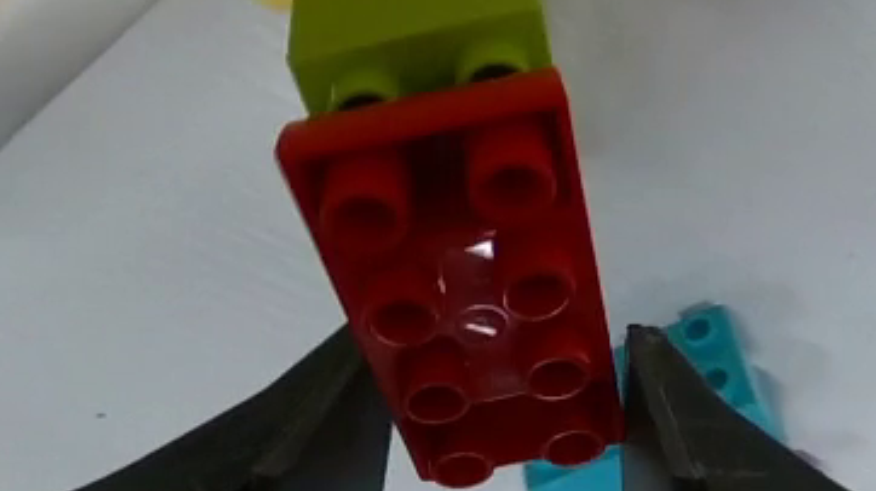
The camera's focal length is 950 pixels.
Checking: how far is the lime green brick from my camera right now? Answer in centimetres.
Somewhere near 10.6 cm.

What lateral offset separates the lime green brick from the gripper's fingertips? Answer in centimetres.
About 0.7 cm left.

